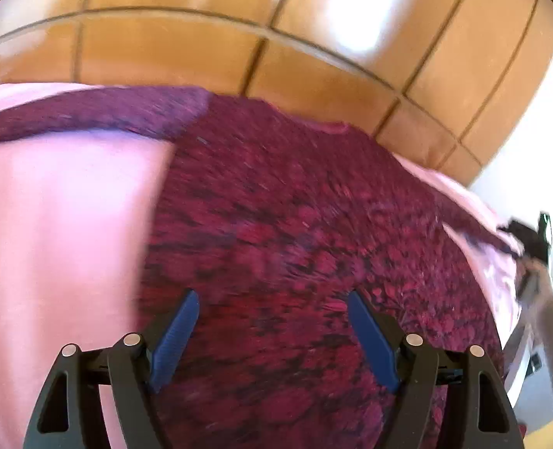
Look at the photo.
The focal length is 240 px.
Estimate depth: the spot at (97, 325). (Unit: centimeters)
The camera is 11.6 cm from the spot at (97, 325).
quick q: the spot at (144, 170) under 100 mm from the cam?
No
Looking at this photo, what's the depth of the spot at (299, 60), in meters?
The camera is 0.396 m from the spot at (299, 60).
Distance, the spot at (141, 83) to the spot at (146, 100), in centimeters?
I get 22.2 cm.
